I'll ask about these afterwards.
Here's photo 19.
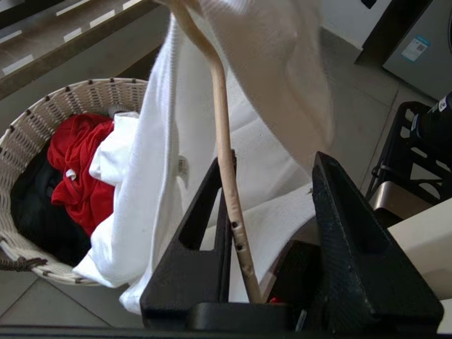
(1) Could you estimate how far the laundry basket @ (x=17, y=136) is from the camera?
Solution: Estimated at 540 millimeters.
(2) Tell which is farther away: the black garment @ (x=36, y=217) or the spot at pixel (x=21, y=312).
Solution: The spot at pixel (x=21, y=312) is further.
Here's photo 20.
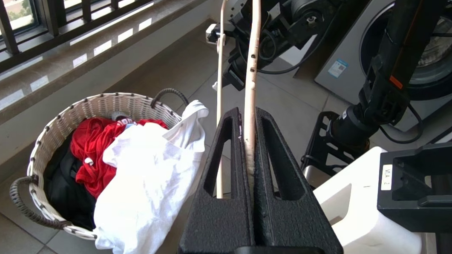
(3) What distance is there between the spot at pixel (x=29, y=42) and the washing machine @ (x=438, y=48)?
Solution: About 1609 millimeters, straight-line.
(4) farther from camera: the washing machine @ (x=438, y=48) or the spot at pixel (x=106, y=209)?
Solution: Farther: the washing machine @ (x=438, y=48)
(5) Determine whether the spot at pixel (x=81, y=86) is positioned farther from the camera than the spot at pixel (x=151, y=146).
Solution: Yep
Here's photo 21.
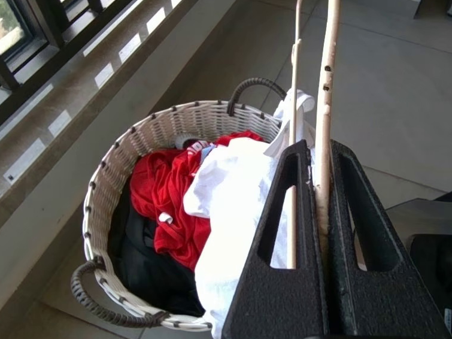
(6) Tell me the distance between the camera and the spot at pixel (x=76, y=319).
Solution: 856 millimeters or so.
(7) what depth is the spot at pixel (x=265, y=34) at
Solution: About 1347 millimeters from the camera.
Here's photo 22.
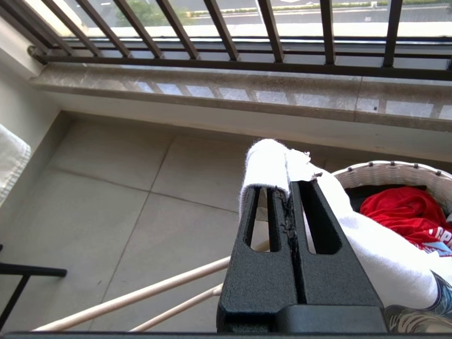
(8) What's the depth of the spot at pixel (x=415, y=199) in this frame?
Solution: About 534 millimeters from the camera.
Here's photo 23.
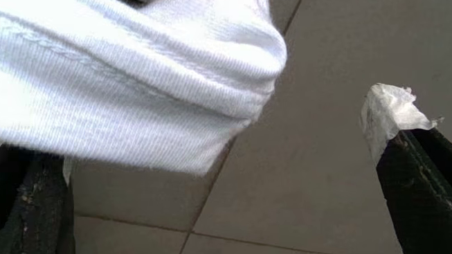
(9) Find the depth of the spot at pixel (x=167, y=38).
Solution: 84 millimeters.
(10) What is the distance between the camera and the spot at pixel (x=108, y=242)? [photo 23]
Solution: Close to 681 millimeters.
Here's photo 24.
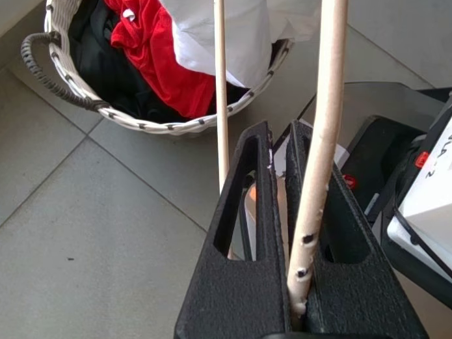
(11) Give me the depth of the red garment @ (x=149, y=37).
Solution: 600 millimeters from the camera.
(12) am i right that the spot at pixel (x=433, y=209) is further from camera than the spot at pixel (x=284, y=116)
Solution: Nope
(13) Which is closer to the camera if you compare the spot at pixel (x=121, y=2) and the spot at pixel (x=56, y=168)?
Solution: The spot at pixel (x=121, y=2) is closest.
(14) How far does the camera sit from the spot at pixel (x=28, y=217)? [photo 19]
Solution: Looks like 501 millimeters.
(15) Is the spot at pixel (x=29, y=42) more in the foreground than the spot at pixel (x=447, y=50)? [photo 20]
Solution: Yep
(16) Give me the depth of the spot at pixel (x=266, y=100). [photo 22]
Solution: It's 807 millimeters away.
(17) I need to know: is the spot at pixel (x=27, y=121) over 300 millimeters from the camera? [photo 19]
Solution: Yep
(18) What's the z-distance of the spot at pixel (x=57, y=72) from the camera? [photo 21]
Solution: Approximately 860 millimeters.
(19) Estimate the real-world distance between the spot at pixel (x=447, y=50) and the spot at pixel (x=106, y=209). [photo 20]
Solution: approx 1493 millimeters
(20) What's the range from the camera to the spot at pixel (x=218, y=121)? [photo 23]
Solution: 105 millimeters or so.
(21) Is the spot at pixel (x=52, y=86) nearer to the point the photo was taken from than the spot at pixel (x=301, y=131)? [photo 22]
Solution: Nope
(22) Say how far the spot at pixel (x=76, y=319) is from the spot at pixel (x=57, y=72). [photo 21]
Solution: About 516 millimeters, straight-line.
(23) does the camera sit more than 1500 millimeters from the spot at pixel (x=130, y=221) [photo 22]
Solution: Nope
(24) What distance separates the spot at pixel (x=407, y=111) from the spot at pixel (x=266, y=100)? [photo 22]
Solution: Just about 345 millimeters.
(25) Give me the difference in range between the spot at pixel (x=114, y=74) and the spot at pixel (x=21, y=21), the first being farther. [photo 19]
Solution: 227 millimeters, approximately.
